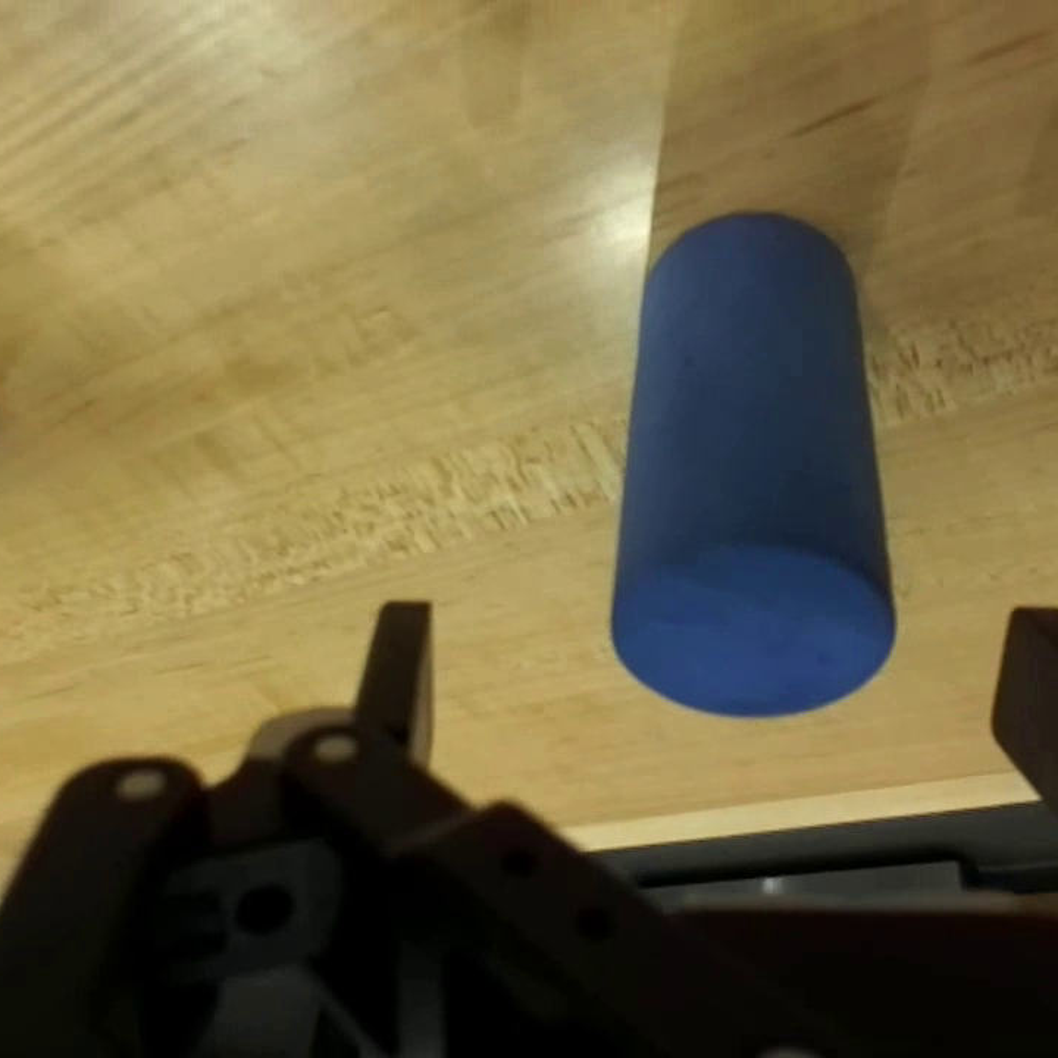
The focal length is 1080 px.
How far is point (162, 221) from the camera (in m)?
0.200
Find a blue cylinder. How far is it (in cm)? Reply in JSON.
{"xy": [751, 592], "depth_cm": 13.3}
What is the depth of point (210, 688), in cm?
31.5
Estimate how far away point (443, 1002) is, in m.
0.098
